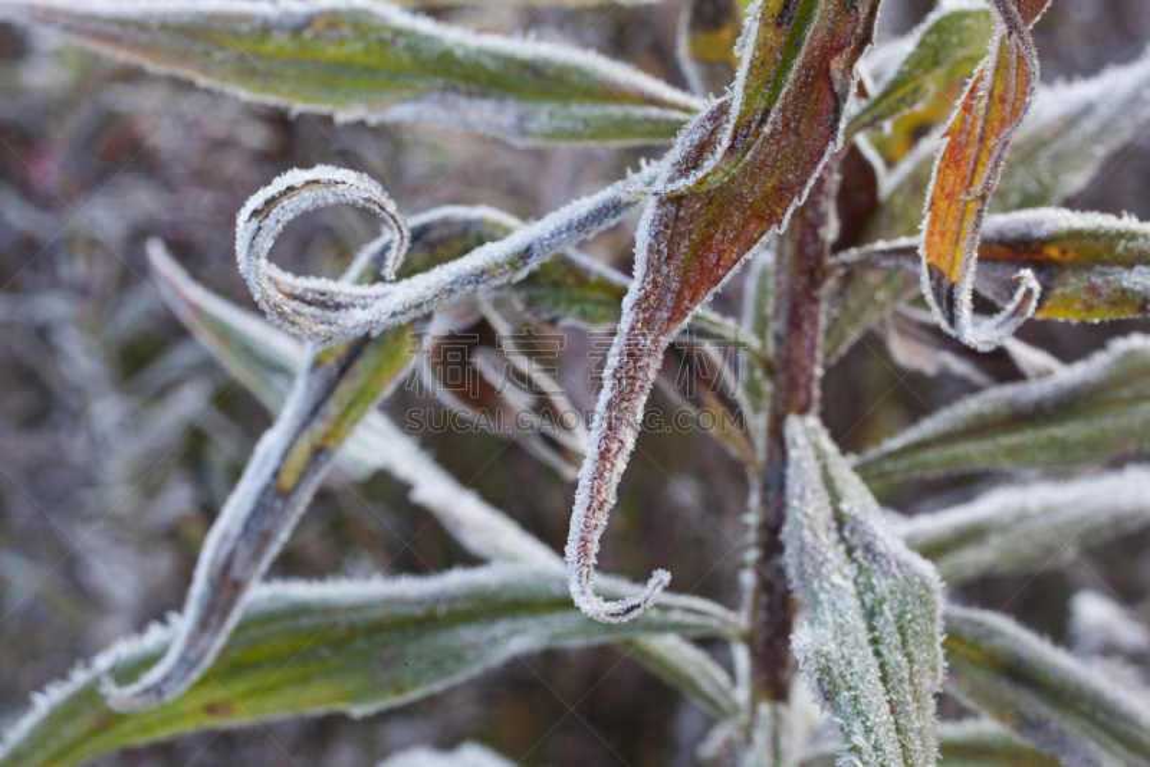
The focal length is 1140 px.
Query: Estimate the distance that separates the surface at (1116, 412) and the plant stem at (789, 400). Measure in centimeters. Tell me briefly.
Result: About 3.8 cm.
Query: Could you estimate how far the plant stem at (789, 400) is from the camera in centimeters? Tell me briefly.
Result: Close to 11.4 cm.
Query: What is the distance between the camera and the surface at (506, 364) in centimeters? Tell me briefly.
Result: 12.8 cm from the camera.
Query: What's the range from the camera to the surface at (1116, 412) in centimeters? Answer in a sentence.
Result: The surface at (1116, 412) sits about 12.3 cm away.
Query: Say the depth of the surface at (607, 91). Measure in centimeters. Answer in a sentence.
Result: The depth is 11.3 cm.
